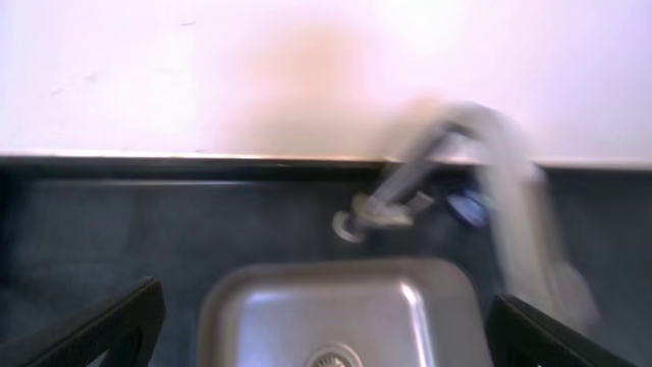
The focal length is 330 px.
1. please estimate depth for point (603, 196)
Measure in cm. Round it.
67 cm
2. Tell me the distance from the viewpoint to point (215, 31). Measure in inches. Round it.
12 in
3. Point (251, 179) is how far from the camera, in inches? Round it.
21 in
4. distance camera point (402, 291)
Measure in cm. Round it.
51 cm
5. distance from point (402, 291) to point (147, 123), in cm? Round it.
43 cm
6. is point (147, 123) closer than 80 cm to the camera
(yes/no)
yes
